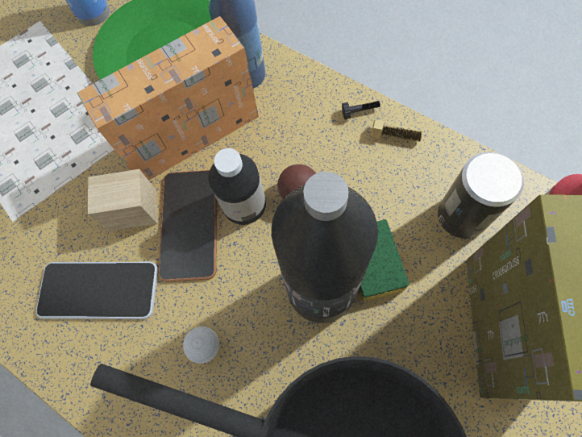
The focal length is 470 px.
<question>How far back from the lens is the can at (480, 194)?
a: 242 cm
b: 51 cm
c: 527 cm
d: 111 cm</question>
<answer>b</answer>
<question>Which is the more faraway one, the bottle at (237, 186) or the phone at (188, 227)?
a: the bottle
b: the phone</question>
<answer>b</answer>
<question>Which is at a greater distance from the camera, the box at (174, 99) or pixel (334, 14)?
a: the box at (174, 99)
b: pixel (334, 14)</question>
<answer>b</answer>
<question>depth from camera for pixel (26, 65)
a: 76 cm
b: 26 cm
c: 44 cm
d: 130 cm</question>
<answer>a</answer>
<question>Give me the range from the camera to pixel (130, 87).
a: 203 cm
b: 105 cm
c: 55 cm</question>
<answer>c</answer>
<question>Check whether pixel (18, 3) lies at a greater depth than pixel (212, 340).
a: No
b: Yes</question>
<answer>b</answer>
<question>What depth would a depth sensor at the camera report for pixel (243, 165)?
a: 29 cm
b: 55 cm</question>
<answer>b</answer>
